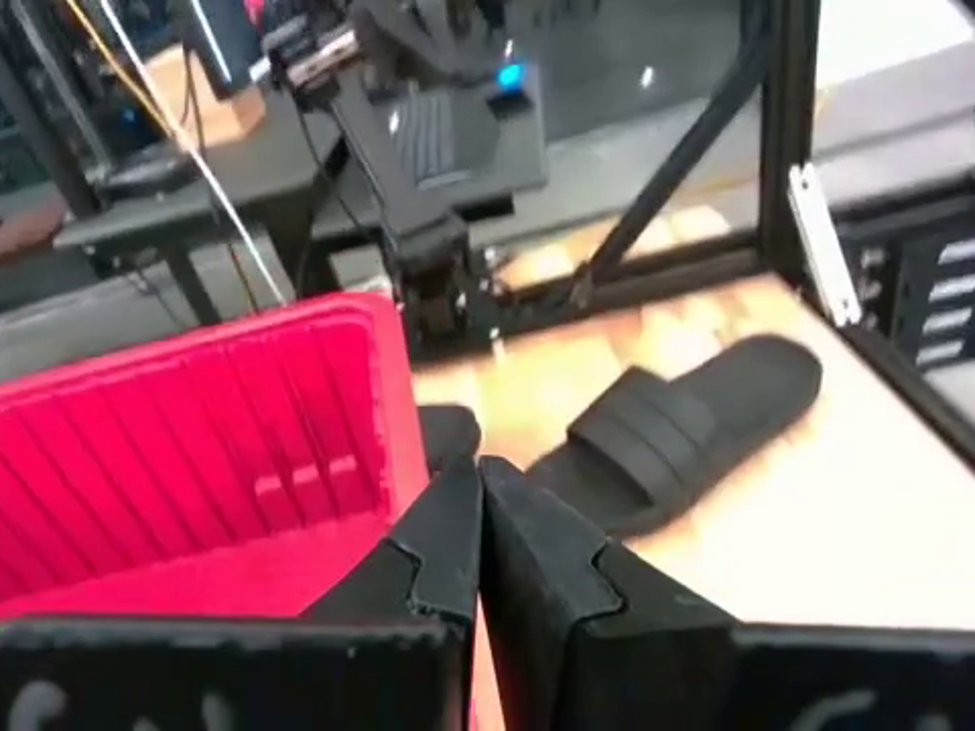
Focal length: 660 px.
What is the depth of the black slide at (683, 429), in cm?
49.9
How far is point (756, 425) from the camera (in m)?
0.516
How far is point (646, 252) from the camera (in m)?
0.795
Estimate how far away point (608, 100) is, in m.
3.599
